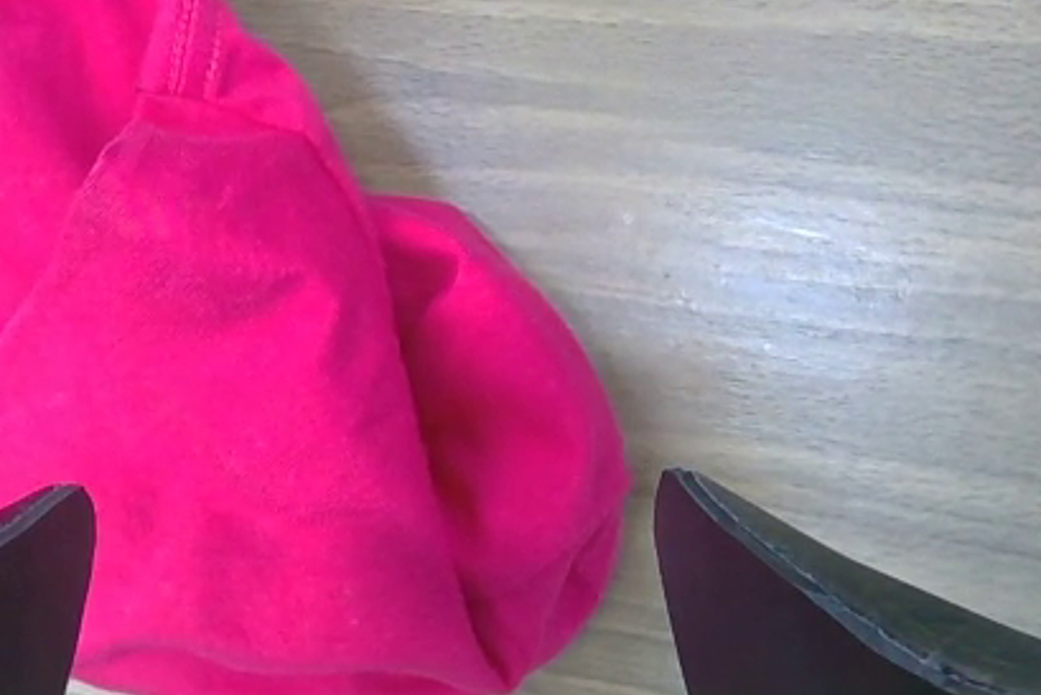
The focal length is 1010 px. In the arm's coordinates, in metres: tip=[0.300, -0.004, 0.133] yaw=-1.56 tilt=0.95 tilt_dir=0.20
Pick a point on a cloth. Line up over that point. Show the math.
Cloth: pixel (80, 250)
Spot straight below the gripper: (459, 473)
Error right in the picture ≈ -0.068 m
Error up in the picture ≈ 0.046 m
Picture right, in the arm's axes = (cos(yaw), sin(yaw)) = (cos(-1.56), sin(-1.56)) = (0.011, -1.000)
Picture up, in the arm's axes = (-sin(yaw), cos(yaw)) = (1.000, 0.011)
Move = error right × picture right + error up × picture up = -0.068 × (0.011, -1.000) + 0.046 × (1.000, 0.011) = (0.045, 0.069) m
New position = tip + move = (0.300, -0.004) + (0.045, 0.069) = (0.345, 0.065) m
Distance to move = √(0.045² + 0.069²) = 0.082 m
Already lined up (within 0.02 m)? 0.082 ≥ 0.02, so no
